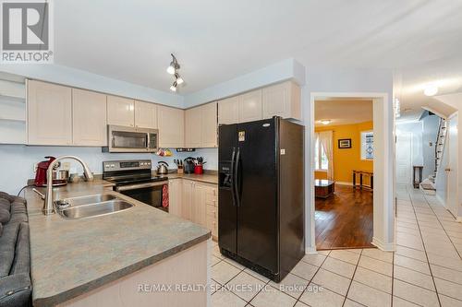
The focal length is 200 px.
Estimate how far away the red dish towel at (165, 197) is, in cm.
311.7
